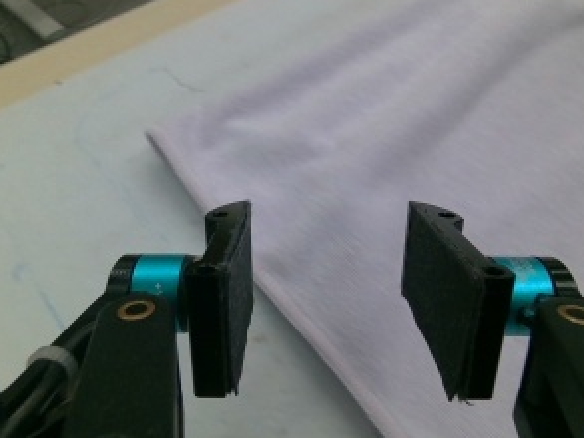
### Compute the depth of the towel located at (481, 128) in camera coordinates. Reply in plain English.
The photo places the towel located at (481, 128) at a depth of 0.240 m.

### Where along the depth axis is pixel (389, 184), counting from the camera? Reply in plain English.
Pixel (389, 184) has a depth from the camera of 0.219 m.

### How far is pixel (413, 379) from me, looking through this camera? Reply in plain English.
Along the camera's viewing axis, pixel (413, 379) is 0.167 m out.

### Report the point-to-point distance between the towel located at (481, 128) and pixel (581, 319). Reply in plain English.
Measured point to point, the towel located at (481, 128) and pixel (581, 319) are 0.193 m apart.

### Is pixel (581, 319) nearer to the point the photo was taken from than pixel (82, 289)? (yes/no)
yes

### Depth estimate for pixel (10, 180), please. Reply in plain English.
The estimated depth of pixel (10, 180) from the camera is 0.225 m.

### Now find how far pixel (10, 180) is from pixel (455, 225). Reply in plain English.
Measured in 3D, the distance from pixel (455, 225) to pixel (10, 180) is 0.226 m.

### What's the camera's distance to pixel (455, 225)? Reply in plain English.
Along the camera's viewing axis, pixel (455, 225) is 0.094 m out.

